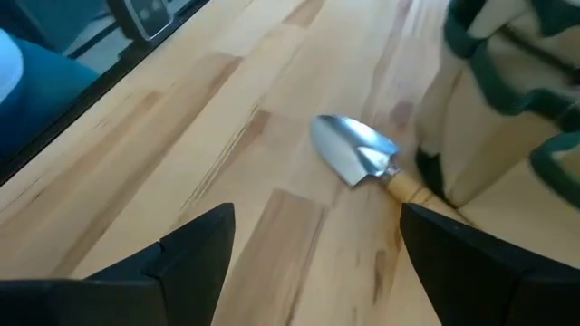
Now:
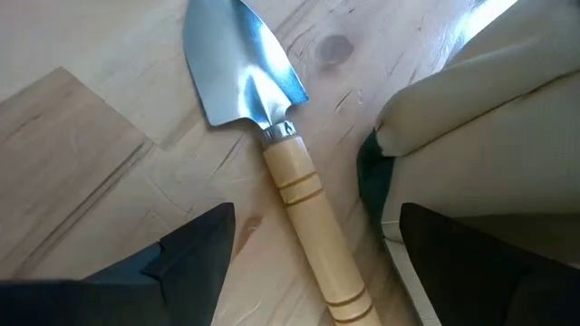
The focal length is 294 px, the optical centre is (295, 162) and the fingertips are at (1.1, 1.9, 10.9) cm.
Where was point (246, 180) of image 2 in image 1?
[383, 208]
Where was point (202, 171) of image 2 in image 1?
[358, 212]
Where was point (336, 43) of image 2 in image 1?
[401, 107]
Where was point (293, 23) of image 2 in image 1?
[369, 109]
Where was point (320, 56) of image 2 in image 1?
[394, 120]
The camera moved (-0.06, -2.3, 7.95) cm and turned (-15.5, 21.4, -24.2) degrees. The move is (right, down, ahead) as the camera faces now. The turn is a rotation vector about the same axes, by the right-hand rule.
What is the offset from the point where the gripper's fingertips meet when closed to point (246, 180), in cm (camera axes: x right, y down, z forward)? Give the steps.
Match in image 1: (383, 208)
Lens distortion: small
Corrected for the turn = (383, 208) rotated by (15.5, -21.4, 24.2) degrees = (264, 137)
Disparity in y = 137 - 180 = -43 px
Pixels from centre = 137 - 162 = -25 px
Depth = (focal length * move down - pixels from centre * move ahead) / disparity = (294 * (-2.3) - (-25) * 7.95) / (-43) = (-676.2 - (-198.75)) / (-43) = -477.45 / (-43) = 11.1 cm
Right of the camera = (x - centre x) * depth / focal length = (246 - 295) * 11.1 / 294 = -1.8 cm
Down from the camera = (y - centre y) * depth / focal length = (180 - 162) * 11.1 / 294 = 0.7 cm
Offset = (right, down, depth) - fingertips = (-1.8, 0.7, 11.1) - (1.1, 1.9, 10.9) = (-2.9, -1.2, 0.2) cm
Would the fingertips close on that exact spot? maybe
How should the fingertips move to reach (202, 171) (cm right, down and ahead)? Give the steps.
Match in image 1: (358, 212)
Lens distortion: small
Corrected for the turn = (358, 212) rotated by (15.5, -21.4, 24.2) degrees = (240, 131)
Disparity in y = 131 - 171 = -40 px
Pixels from centre = 131 - 162 = -31 px
Depth = (focal length * move down - pixels from centre * move ahead) / disparity = (294 * (-2.3) - (-31) * 7.95) / (-40) = (-676.2 - (-246.45)) / (-40) = -429.75 / (-40) = 10.7 cm
Right of the camera = (x - centre x) * depth / focal length = (202 - 295) * 10.7 / 294 = -3.4 cm
Down from the camera = (y - centre y) * depth / focal length = (171 - 162) * 10.7 / 294 = 0.3 cm
Offset = (right, down, depth) - fingertips = (-3.4, 0.3, 10.7) - (1.1, 1.9, 10.9) = (-4.5, -1.6, -0.2) cm
Would the fingertips close on that exact spot? maybe
